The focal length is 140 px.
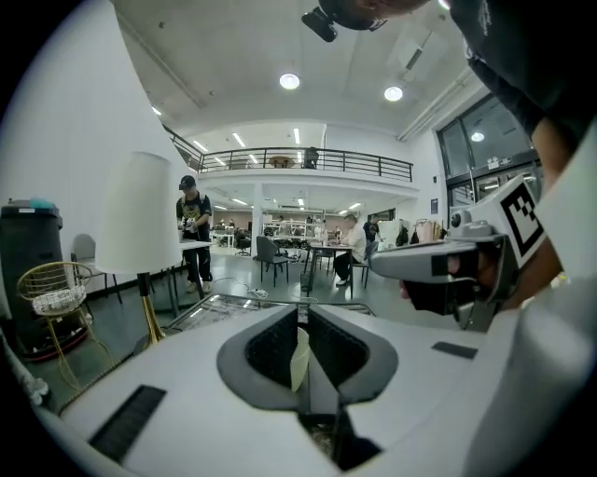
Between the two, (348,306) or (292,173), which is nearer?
(348,306)

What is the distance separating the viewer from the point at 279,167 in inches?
179.10

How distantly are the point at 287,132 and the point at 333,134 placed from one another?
8.002ft

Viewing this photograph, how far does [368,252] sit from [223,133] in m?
7.572

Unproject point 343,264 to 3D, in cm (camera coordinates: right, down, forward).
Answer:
(69.8, 42.4, 223.1)

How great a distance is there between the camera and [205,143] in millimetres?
5632

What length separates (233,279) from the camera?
2.367 metres

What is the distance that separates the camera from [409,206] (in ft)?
14.160

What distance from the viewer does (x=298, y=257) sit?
3990mm

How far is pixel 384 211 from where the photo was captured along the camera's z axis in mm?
6347

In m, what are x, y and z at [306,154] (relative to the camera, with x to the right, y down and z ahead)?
(0.176, -2.777, 4.221)

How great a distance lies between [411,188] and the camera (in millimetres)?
3829

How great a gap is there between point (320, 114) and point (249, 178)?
3.247 meters

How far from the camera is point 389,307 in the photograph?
1696mm

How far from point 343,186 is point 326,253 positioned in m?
2.177

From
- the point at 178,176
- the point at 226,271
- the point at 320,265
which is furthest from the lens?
the point at 320,265
